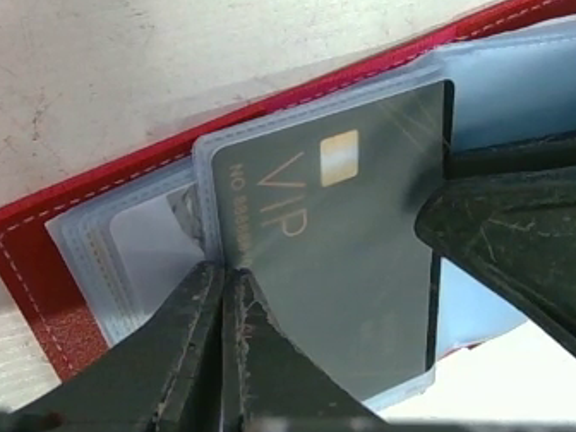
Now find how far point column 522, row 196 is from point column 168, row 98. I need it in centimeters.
7.0cm

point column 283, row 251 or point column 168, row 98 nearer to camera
point column 168, row 98

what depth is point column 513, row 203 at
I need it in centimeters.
14.6cm

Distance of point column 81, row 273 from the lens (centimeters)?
14.2cm

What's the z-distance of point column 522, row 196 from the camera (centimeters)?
14.5cm

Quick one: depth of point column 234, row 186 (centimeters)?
14.2cm

